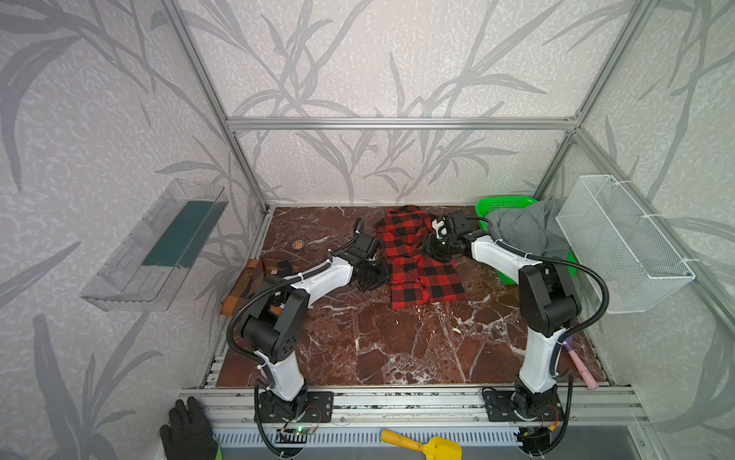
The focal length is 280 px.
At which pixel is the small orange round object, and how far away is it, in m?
(297, 245), 1.106 m
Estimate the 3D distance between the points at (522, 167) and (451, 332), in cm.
72.2
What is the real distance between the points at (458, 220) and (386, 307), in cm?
38.1
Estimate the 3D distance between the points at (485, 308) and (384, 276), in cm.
37.9
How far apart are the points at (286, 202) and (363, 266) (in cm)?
73.0
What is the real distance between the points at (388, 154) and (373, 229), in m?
0.305
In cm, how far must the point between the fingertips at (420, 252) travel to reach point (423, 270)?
6.5
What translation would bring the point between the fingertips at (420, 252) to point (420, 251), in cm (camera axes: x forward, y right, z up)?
-7.8, -0.8, 0.8
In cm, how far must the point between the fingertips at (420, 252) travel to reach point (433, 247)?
10.2
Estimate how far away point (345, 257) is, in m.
0.691
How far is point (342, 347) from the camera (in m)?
0.864
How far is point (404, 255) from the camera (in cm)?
104.1
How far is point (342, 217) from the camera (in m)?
1.216
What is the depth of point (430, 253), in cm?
88.1
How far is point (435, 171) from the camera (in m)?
1.166
